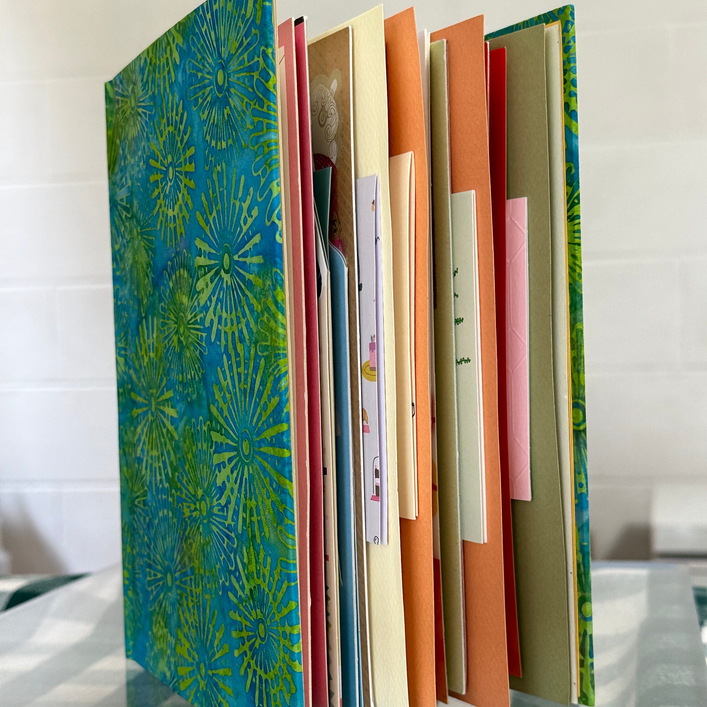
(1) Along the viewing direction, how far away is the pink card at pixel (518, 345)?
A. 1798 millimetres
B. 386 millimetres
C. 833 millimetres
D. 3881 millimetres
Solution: B
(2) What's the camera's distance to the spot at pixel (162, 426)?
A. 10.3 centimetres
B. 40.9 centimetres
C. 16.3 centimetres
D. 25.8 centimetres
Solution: B
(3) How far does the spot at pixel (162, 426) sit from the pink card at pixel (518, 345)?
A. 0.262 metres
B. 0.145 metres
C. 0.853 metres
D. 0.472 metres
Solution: B
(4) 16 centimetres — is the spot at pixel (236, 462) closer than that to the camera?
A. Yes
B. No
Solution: B
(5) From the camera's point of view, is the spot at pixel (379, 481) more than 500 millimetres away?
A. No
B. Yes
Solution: A
